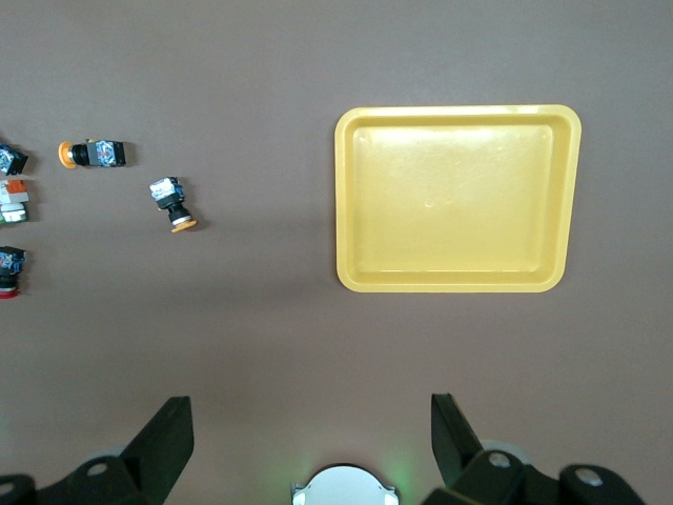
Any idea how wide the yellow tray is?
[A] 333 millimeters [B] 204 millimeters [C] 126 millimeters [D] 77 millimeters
A
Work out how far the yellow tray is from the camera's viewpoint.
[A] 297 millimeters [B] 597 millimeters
B
